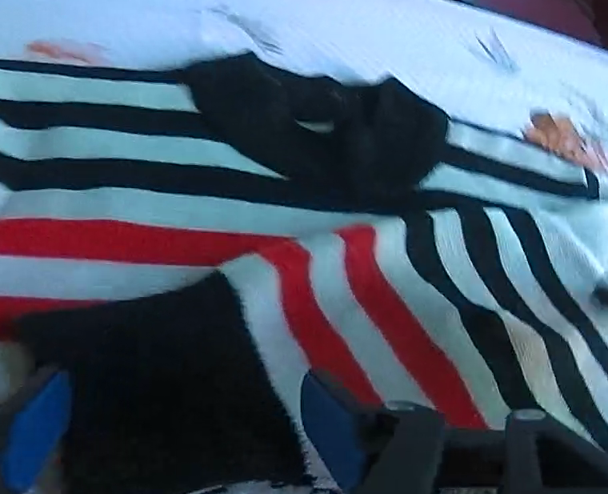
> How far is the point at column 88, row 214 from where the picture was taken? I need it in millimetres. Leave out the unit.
225
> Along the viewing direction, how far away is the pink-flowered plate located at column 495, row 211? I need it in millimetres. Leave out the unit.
Can't see any pink-flowered plate
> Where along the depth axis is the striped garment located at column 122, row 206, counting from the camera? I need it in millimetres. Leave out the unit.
234
